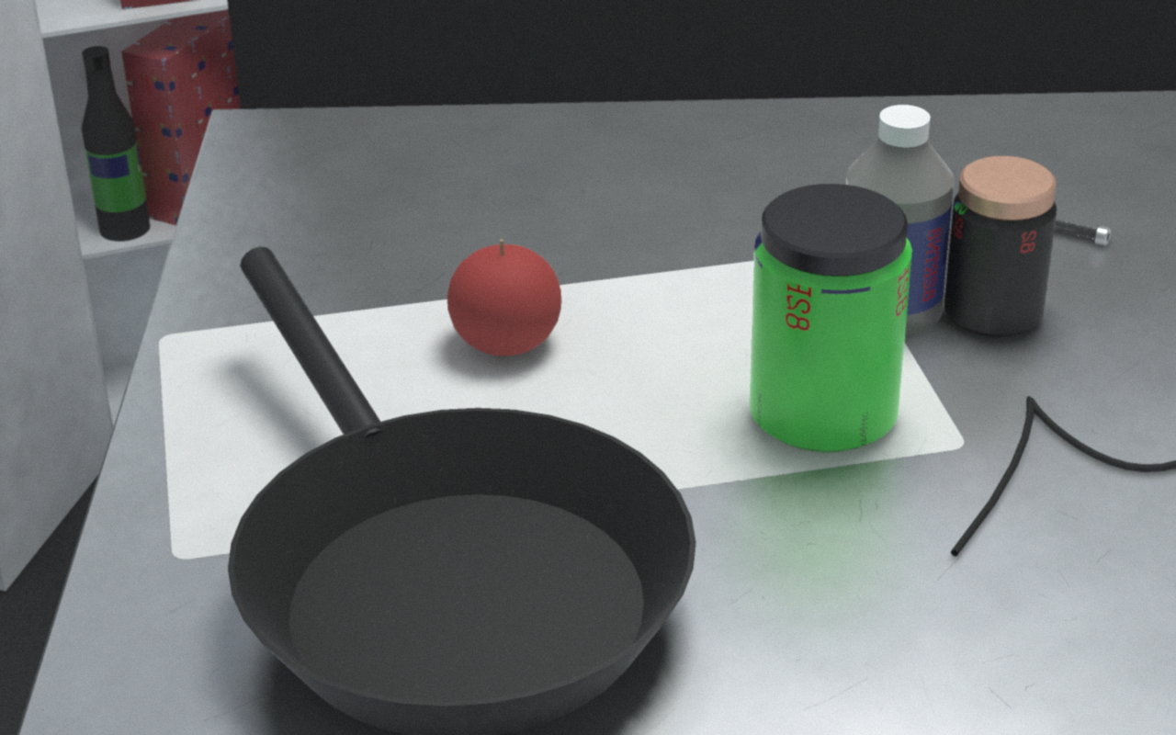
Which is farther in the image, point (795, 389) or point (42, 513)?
point (42, 513)

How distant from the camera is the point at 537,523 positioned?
113.4 centimetres

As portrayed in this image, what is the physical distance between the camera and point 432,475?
115.3 centimetres

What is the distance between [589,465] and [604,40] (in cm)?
66.9

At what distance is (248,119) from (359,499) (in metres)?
0.503

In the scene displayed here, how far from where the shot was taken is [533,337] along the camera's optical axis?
4.110ft

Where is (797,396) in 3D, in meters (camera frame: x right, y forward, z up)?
(0.119, 1.166, -0.016)

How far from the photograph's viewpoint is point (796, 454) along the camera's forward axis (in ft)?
3.901

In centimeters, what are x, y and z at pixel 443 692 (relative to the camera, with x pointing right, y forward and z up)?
(-7.2, 102.4, -16.2)

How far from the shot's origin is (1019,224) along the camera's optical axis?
1.237 metres

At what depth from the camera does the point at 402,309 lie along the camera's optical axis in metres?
1.326

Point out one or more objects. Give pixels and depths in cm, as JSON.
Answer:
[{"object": "bolt", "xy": [1085, 231], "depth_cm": 137.6}, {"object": "jar", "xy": [829, 317], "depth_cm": 113.1}]

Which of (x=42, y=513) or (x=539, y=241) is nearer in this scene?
(x=539, y=241)

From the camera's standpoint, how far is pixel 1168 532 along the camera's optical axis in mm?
1124

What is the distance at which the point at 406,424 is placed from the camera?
1.149 m

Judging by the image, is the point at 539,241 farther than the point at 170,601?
Yes

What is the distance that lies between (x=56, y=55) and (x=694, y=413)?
146.5cm

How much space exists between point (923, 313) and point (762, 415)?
154 millimetres
